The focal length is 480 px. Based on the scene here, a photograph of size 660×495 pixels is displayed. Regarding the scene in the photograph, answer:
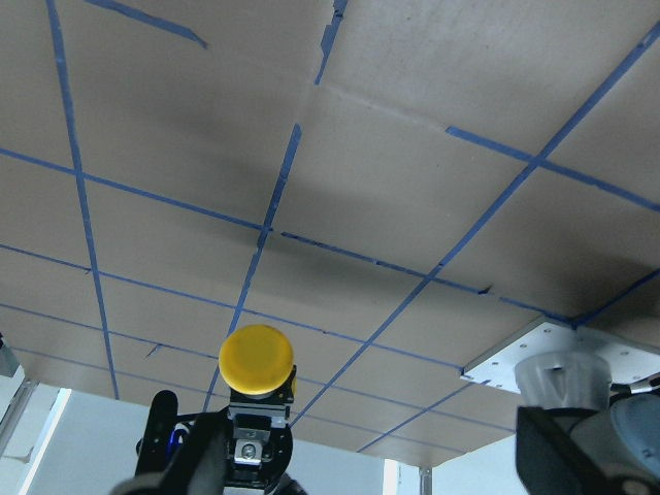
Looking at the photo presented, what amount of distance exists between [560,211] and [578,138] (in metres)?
0.106

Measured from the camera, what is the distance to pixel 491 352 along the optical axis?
0.826m

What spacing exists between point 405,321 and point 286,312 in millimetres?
201

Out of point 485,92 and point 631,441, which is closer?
point 485,92

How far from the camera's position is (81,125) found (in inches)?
20.81

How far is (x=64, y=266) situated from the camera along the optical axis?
0.782m

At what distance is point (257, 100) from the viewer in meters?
0.474

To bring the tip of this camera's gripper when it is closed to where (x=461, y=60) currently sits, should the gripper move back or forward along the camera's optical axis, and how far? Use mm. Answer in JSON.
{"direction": "forward", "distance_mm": 254}

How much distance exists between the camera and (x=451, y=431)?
120.0cm

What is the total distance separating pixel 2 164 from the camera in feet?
1.960

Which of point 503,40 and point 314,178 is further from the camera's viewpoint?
point 314,178

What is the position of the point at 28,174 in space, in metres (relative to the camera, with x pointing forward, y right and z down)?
(0.608, -0.386, -0.093)

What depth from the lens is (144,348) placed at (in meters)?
1.015

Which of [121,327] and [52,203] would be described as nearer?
[52,203]

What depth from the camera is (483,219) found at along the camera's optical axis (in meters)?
0.571

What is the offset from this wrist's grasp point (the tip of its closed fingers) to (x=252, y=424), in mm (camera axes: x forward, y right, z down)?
(193, -71, 72)

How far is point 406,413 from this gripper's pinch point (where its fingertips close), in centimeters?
103.8

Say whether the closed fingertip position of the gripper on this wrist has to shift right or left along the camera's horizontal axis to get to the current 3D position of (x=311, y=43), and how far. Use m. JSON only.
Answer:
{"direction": "left", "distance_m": 0.029}

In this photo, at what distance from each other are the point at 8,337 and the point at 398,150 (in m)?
1.022

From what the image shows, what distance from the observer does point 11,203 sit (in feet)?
2.168

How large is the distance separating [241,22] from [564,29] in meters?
0.265

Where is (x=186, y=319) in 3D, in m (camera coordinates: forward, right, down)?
(0.884, -0.269, 0.132)

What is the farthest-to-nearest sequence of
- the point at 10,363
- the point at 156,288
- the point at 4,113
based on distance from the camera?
1. the point at 10,363
2. the point at 156,288
3. the point at 4,113

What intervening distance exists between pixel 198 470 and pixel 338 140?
421 mm

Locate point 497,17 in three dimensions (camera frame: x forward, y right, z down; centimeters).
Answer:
(38.1, 13.2, -18.4)

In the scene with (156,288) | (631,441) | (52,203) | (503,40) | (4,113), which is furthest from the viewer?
(156,288)

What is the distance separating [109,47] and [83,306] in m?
0.594
